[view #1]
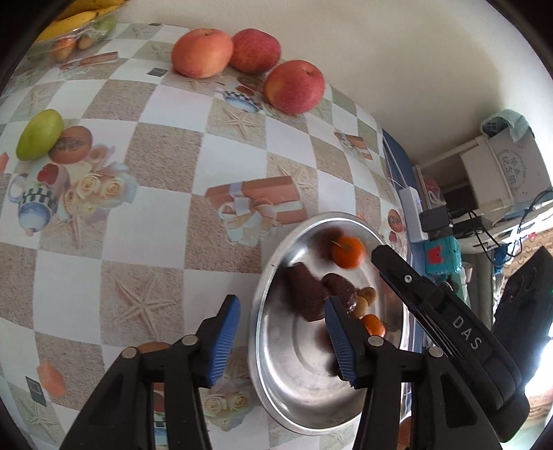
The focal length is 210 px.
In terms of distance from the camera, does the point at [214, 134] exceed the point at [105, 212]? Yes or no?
yes

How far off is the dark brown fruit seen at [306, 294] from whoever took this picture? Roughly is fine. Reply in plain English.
About 174 mm.

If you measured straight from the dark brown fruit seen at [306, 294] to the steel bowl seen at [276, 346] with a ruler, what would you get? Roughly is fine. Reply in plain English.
My estimate is 56 mm.

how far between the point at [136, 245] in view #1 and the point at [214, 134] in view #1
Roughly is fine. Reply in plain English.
125 mm or so.

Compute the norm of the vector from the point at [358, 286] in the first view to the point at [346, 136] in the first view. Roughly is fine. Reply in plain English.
~256 mm

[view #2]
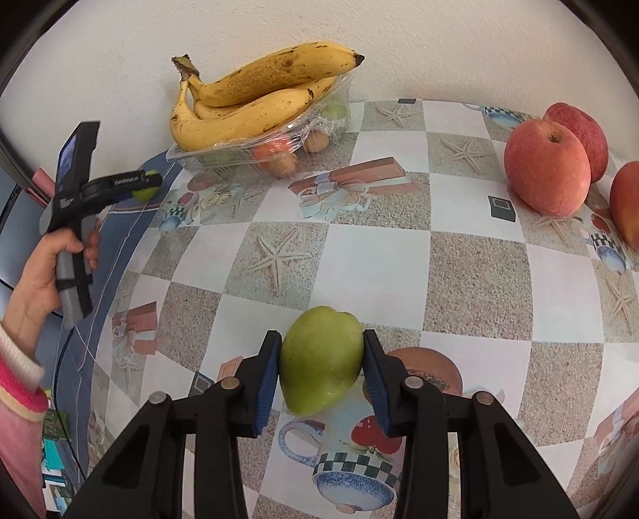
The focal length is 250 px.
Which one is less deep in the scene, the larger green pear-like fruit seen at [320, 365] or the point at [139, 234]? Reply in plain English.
The larger green pear-like fruit seen at [320, 365] is nearer the lens.

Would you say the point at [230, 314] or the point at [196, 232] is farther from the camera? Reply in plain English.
The more distant is the point at [196, 232].

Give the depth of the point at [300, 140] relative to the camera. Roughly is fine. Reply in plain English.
Its depth is about 163 mm.

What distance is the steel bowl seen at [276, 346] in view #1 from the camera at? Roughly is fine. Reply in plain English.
It's 177 mm away.

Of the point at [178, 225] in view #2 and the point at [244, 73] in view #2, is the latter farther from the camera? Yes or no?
no

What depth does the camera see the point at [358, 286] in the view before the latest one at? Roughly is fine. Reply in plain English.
255 mm from the camera.

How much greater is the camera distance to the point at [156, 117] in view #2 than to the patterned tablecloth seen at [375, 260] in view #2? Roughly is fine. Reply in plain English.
Around 169 mm, I think.

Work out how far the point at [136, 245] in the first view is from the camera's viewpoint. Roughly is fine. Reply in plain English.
It's 133 mm away.

